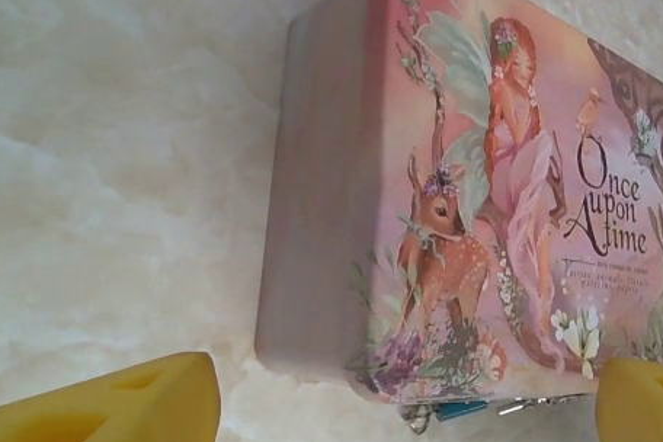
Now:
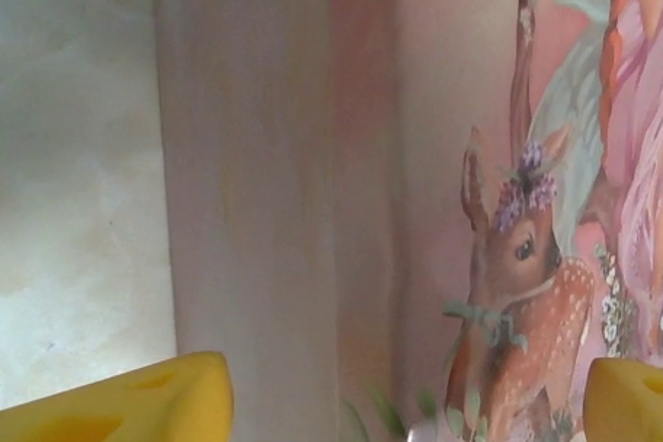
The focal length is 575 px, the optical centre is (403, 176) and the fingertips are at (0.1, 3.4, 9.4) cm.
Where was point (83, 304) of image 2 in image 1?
[207, 237]
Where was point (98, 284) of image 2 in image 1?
[216, 227]
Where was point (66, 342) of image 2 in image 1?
[193, 254]
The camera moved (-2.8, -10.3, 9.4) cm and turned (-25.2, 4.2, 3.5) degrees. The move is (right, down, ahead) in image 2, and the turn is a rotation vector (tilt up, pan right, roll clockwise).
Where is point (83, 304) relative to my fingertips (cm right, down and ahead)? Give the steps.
Match in image 1: (207, 237)
Lens distortion: small
With the camera's turn undone = (207, 237) rotated by (25.2, -4.2, -3.5) degrees = (143, -11)
Disparity in y = -11 − 304 = -315 px
Pixels from centre = -11 − 176 = -187 px
Depth = (focal length × move down − pixels from centre × move ahead) ÷ disparity = (575 × (-10.3) − (-187) × 9.4) ÷ (-315) = (-5922.5 − (-1757.8)) ÷ (-315) = -4164.7 ÷ (-315) = 13.2 cm
Right of the camera = (x − centre x) × depth ÷ focal length = (83 − 403) × 13.2 ÷ 575 = -7.3 cm
Down from the camera = (y − centre y) × depth ÷ focal length = (304 − 176) × 13.2 ÷ 575 = 2.9 cm
Offset = (right, down, depth) − fingertips = (-7.3, 2.9, 13.2) − (0.1, 3.4, 9.4) = (-7.4, -0.5, 3.8) cm
If I closed now, would that point be between the fingertips? no
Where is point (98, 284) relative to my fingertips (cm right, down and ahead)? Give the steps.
Match in image 1: (216, 227)
Lens distortion: small
With the camera's turn undone = (216, 227) rotated by (25.2, -4.2, -3.5) degrees = (151, -23)
Disparity in y = -23 − 284 = -307 px
Pixels from centre = -23 − 176 = -199 px
Depth = (focal length × move down − pixels from centre × move ahead) ÷ disparity = (575 × (-10.3) − (-199) × 9.4) ÷ (-307) = (-5922.5 − (-1870.6)) ÷ (-307) = -4051.9 ÷ (-307) = 13.2 cm
Right of the camera = (x − centre x) × depth ÷ focal length = (98 − 403) × 13.2 ÷ 575 = -7.0 cm
Down from the camera = (y − centre y) × depth ÷ focal length = (284 − 176) × 13.2 ÷ 575 = 2.5 cm
Offset = (right, down, depth) − fingertips = (-7.0, 2.5, 13.2) − (0.1, 3.4, 9.4) = (-7.1, -0.9, 3.8) cm
If I closed now, would that point be between the fingertips? no
